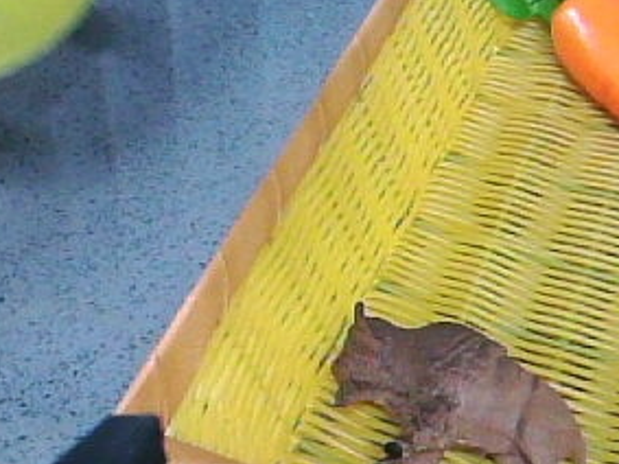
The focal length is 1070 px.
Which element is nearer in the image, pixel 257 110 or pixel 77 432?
pixel 77 432

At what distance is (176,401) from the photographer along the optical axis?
30.3cm

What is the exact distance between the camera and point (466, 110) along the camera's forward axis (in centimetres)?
49.1

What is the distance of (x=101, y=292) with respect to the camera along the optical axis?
42.5cm

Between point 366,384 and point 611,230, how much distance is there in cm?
14.8

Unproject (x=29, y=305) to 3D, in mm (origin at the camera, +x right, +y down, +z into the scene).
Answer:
(-105, 28, 420)

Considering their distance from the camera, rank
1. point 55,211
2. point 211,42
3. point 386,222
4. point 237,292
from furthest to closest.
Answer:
point 211,42 > point 55,211 > point 386,222 > point 237,292

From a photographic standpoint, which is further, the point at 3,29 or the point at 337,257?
the point at 337,257

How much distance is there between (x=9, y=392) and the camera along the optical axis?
0.392 m

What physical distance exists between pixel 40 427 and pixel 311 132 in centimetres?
13.8

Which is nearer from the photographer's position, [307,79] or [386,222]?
[386,222]

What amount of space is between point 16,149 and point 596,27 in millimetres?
264

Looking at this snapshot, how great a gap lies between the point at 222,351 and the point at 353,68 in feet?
0.455

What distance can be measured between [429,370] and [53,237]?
17.9cm

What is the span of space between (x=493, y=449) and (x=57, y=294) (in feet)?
0.602

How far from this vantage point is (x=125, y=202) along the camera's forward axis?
46.1cm

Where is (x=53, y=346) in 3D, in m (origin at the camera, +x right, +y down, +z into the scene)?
(-0.093, 0.042, 0.406)

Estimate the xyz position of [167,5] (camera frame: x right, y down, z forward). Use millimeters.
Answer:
(-73, -118, 571)

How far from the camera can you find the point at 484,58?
1.687ft

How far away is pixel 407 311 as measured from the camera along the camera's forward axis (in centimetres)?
40.3

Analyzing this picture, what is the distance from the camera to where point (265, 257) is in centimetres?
34.6

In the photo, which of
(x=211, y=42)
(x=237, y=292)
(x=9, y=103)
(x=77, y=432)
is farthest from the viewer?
(x=211, y=42)

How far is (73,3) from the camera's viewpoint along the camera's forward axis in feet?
1.173
